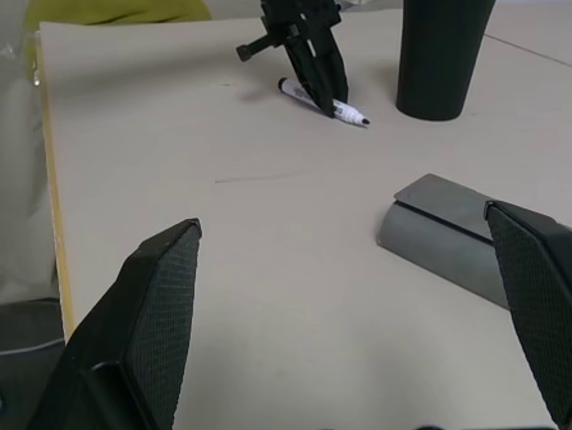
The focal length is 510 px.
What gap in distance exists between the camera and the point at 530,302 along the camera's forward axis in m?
0.102

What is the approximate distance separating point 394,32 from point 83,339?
656 mm

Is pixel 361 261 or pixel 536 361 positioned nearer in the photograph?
pixel 536 361

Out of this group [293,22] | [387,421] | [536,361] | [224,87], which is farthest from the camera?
[224,87]

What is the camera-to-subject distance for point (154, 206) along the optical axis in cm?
30.2

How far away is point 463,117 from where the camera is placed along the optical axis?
43.6 centimetres

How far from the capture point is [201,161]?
35.0 centimetres

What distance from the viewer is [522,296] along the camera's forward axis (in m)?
0.106

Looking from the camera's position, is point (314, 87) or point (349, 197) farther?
point (314, 87)

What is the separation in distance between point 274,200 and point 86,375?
0.239 meters

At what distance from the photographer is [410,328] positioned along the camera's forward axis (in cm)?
23.3

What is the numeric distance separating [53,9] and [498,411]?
0.895 meters

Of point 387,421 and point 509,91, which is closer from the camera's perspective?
point 387,421

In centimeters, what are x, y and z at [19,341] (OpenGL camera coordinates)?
(-56.5, -26.7, -108.9)

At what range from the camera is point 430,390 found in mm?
205

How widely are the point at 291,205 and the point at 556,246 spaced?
22.0cm

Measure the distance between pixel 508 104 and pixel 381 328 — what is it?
329mm

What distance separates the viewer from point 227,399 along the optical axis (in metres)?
0.198

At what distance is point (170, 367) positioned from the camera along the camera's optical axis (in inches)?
4.00

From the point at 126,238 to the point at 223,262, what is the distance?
0.057 m

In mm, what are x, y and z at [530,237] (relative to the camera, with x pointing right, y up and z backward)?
(50, -5, -102)

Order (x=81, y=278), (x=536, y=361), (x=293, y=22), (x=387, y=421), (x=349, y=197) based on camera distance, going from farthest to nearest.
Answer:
(x=293, y=22)
(x=349, y=197)
(x=81, y=278)
(x=387, y=421)
(x=536, y=361)

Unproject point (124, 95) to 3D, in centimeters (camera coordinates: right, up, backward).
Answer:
(-14.1, 10.5, -44.1)
